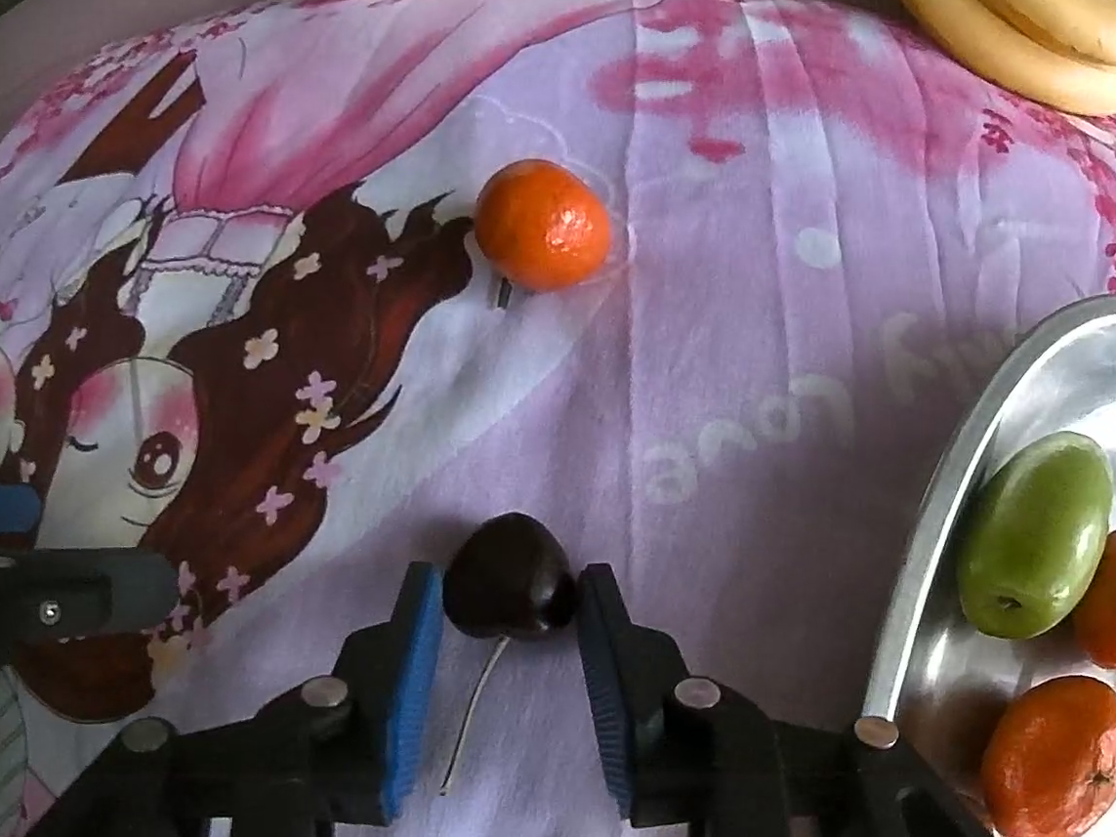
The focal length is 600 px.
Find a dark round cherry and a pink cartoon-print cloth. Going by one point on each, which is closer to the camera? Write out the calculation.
Dark round cherry: at (510, 581), depth ≈ 11.4 cm
Pink cartoon-print cloth: at (206, 309), depth ≈ 18.3 cm
Compare the depths: 11.4 < 18.3
Answer: dark round cherry
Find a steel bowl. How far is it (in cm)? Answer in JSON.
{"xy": [943, 691], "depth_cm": 9.9}
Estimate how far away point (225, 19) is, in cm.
29.5
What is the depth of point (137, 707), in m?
0.14
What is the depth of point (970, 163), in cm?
15.1
